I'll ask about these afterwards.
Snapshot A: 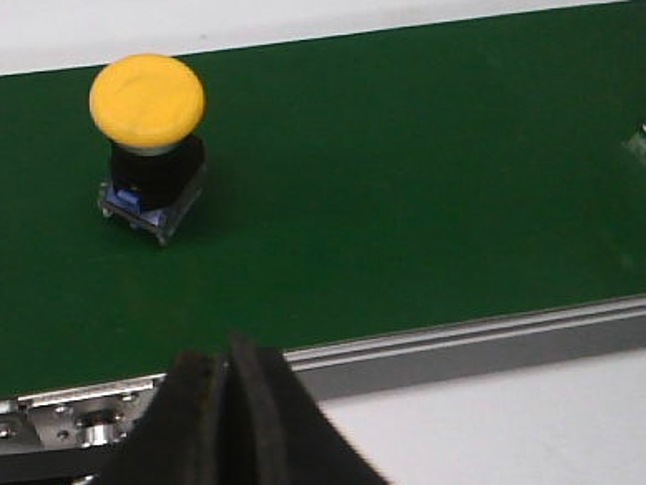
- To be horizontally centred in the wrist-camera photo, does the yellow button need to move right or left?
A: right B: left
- A
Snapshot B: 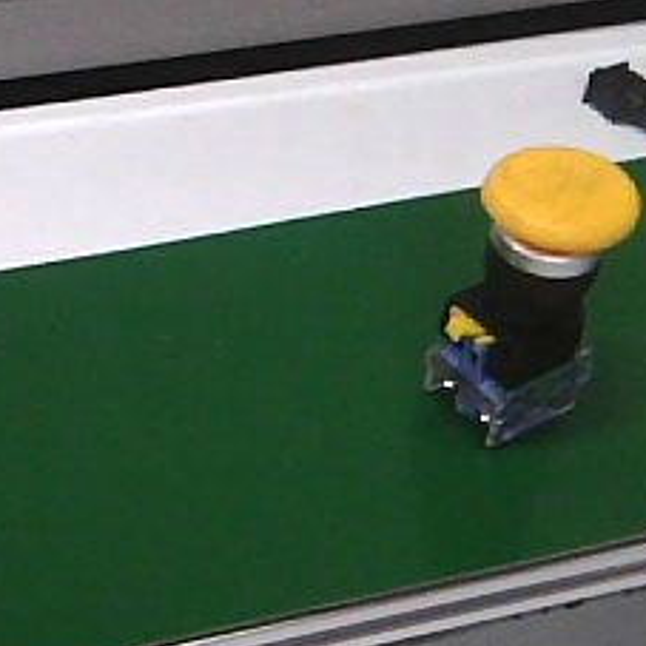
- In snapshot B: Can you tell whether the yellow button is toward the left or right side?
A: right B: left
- A
